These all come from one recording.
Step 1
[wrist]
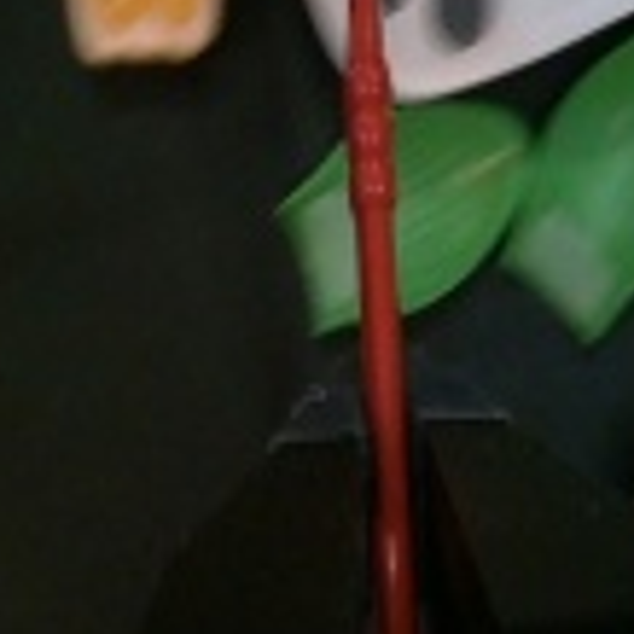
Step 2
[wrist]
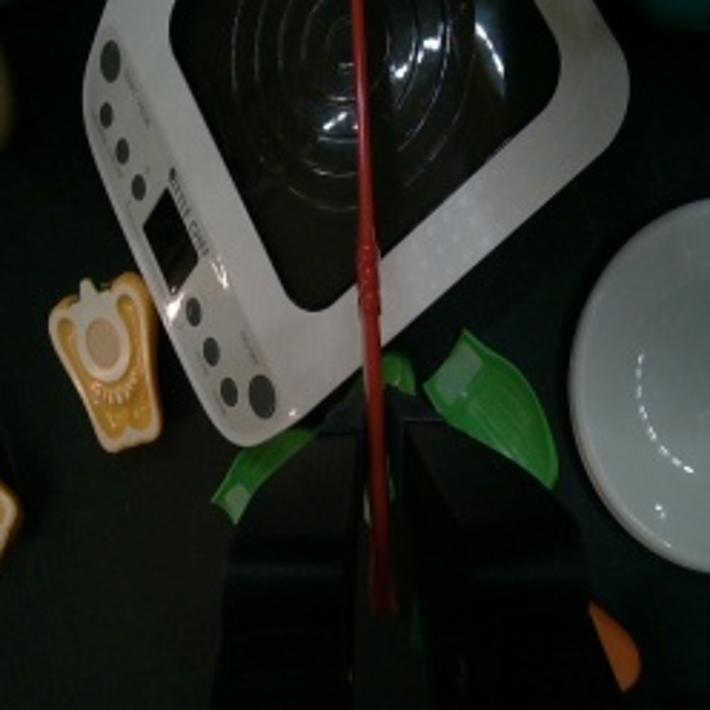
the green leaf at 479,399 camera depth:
18.4 centimeters.
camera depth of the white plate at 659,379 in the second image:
17.0 centimeters.
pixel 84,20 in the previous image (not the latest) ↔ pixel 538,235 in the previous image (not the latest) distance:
11.6 centimeters.
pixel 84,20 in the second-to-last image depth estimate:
22.3 centimeters.
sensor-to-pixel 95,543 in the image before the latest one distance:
23.3 centimeters.
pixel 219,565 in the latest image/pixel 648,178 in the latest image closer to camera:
Pixel 648,178 in the latest image.
